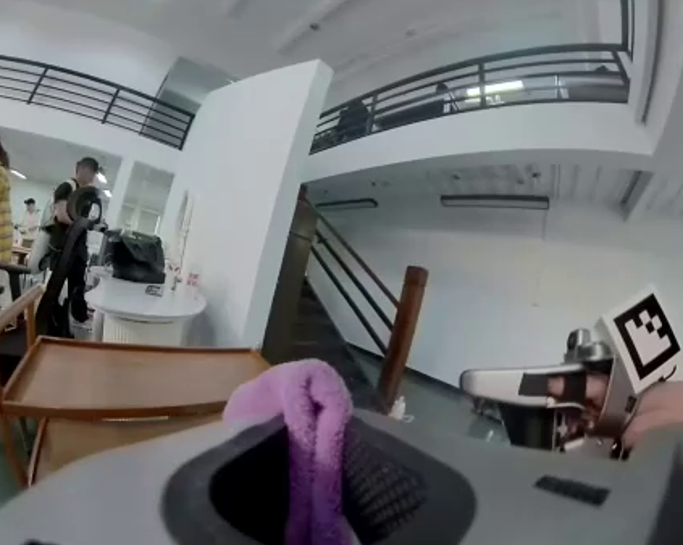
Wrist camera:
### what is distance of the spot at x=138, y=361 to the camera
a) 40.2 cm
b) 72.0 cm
a

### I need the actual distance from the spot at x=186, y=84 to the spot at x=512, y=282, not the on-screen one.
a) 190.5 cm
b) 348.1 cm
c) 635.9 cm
c

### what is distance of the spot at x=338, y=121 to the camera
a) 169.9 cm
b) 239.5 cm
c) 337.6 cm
c

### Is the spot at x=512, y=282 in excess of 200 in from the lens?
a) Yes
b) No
b

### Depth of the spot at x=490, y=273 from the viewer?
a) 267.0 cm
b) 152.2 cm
a

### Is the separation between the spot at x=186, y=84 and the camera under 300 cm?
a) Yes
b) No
b

